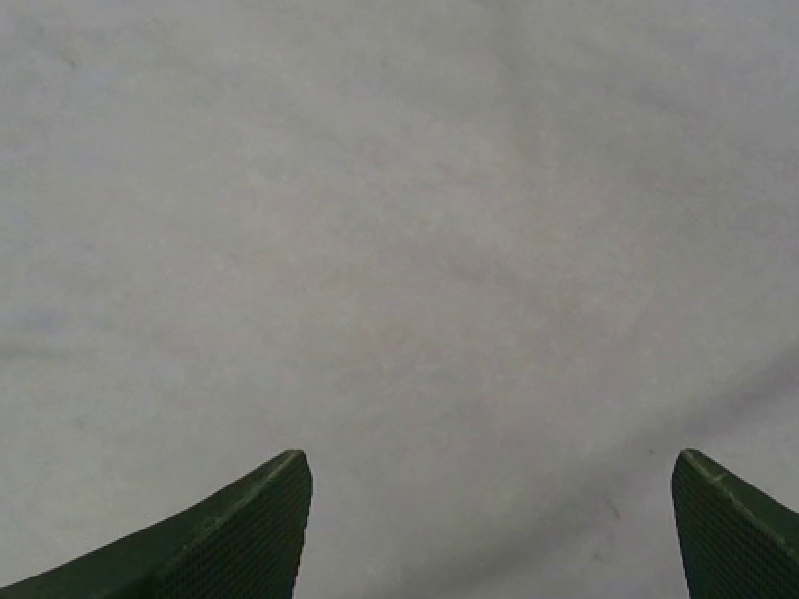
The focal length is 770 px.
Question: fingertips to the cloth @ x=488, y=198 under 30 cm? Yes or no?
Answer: yes

